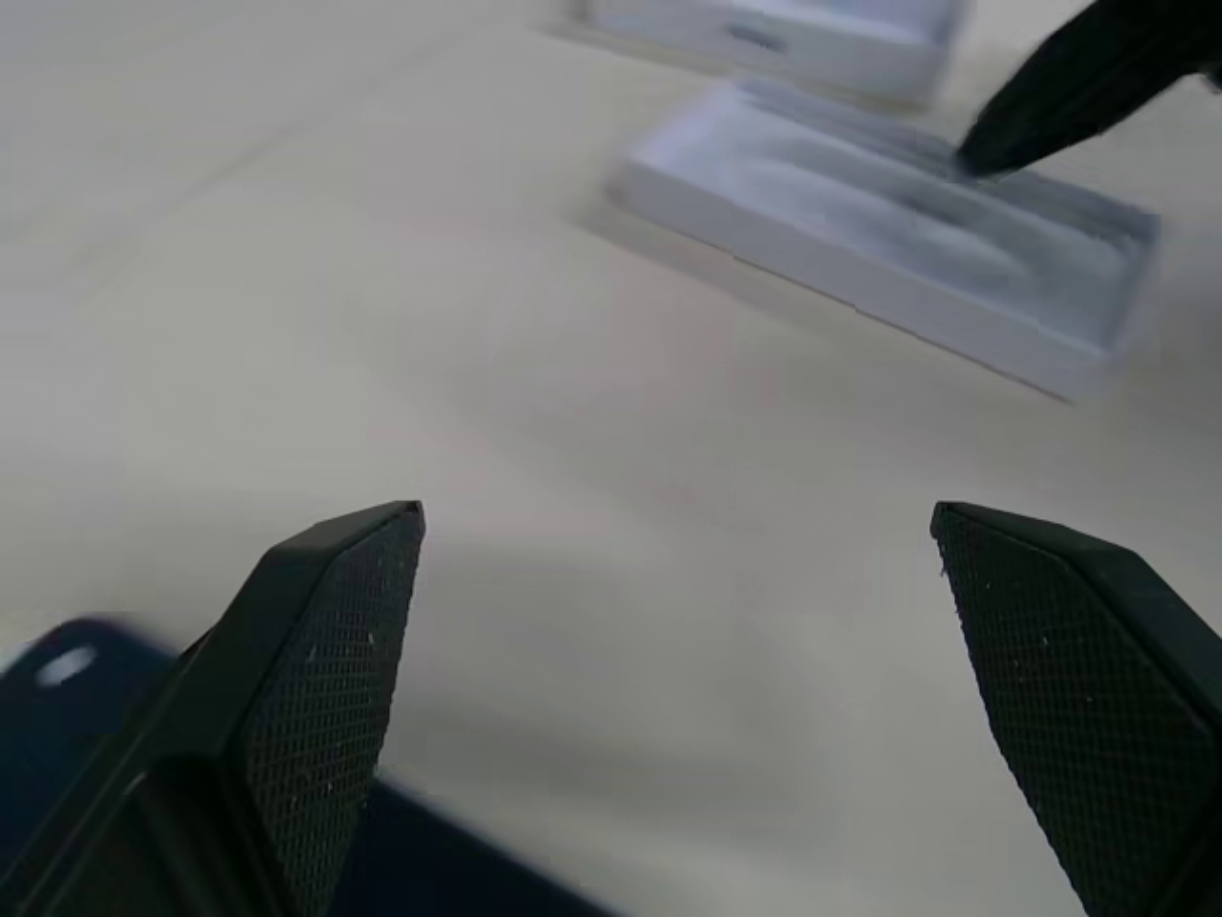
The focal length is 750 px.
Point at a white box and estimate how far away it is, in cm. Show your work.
Location: (1016, 272)
Opposite edges: (649, 139), (1146, 319)
Size in the image = √((1146 − 649)² + (319 − 139)²) = 529 px
Physical size ≈ 18.4 cm
Distance from the camera = focal length × physical size / size in the image = 750 × 18.4 / 529 = 26.1 cm
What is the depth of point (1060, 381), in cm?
22.4
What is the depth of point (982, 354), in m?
0.230
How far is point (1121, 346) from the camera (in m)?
0.238
